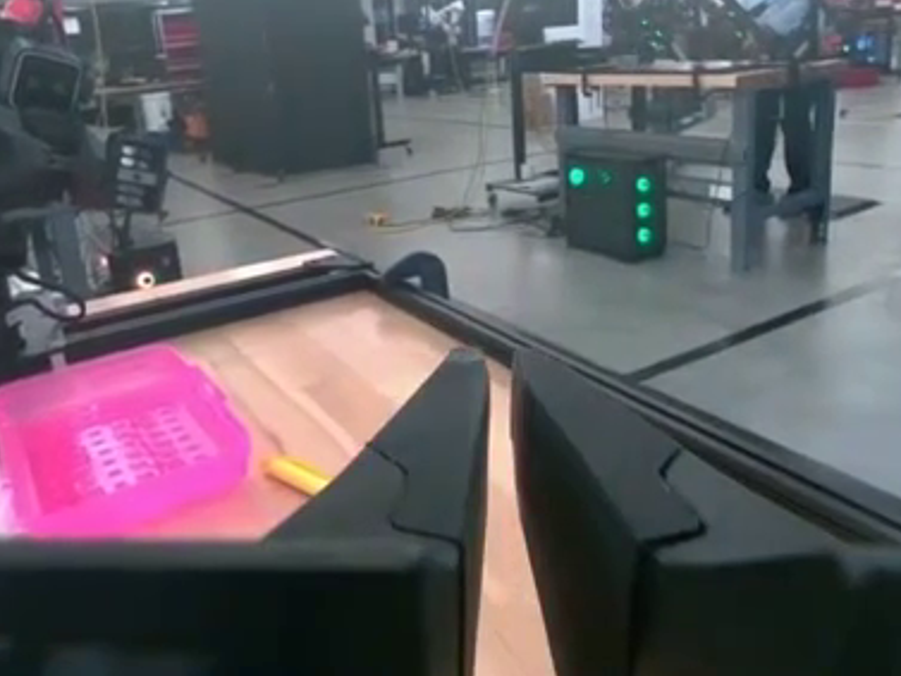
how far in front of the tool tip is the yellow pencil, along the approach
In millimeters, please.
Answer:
About 293 millimeters.
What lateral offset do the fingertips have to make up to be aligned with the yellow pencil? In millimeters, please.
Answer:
Left: 95 millimeters.
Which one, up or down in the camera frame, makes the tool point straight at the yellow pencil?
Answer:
Down.
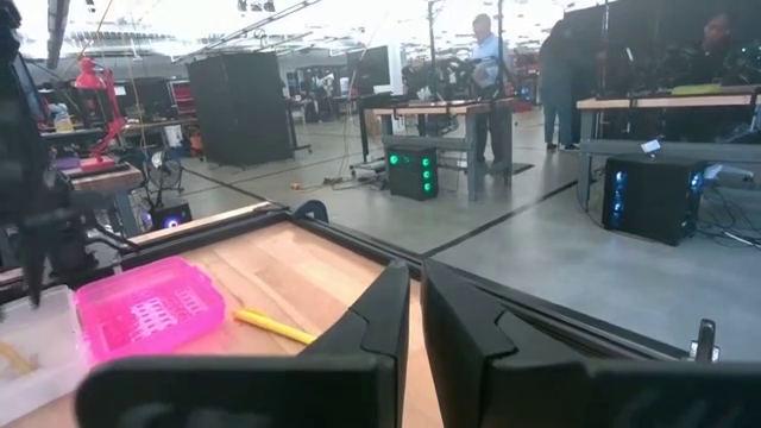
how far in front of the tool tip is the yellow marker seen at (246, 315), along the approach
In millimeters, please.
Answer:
About 277 millimeters.
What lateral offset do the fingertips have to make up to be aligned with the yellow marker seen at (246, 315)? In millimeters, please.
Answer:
Left: 167 millimeters.
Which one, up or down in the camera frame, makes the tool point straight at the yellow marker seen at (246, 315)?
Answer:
Down.
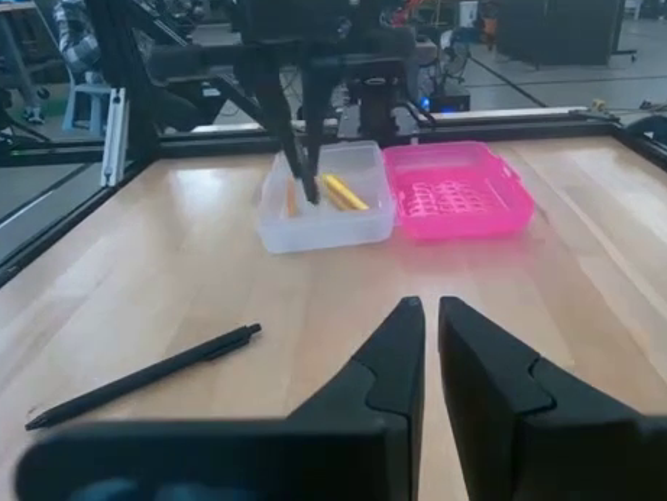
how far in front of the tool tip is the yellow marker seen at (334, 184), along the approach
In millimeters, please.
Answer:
About 417 millimeters.
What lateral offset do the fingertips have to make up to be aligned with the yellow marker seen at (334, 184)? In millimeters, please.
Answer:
Left: 78 millimeters.
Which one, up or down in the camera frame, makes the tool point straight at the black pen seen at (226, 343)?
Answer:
Down.
